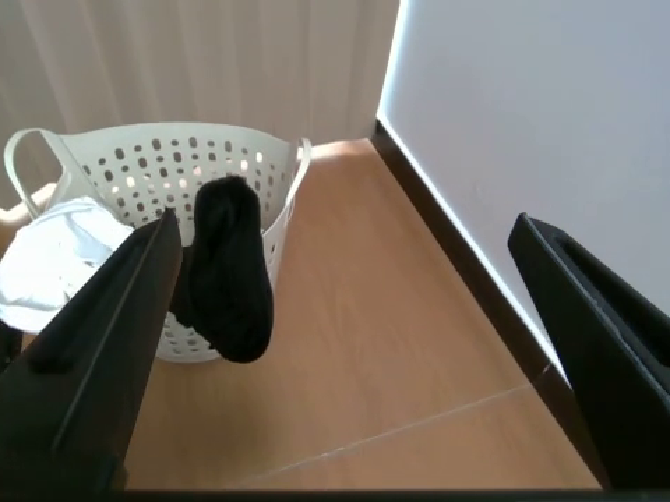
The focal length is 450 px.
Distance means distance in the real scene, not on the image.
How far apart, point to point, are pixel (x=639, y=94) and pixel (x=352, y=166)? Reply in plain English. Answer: Around 742 mm, point to point.
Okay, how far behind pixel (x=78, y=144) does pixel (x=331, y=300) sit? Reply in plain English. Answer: Pixel (x=331, y=300) sits 225 mm further back.
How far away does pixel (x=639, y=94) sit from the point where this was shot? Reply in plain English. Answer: Depth: 603 mm.
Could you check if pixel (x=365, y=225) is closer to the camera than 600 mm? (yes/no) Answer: no
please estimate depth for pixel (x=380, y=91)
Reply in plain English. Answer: The camera is 1229 mm from pixel (x=380, y=91).
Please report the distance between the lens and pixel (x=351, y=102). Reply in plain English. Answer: 1223 mm from the camera.
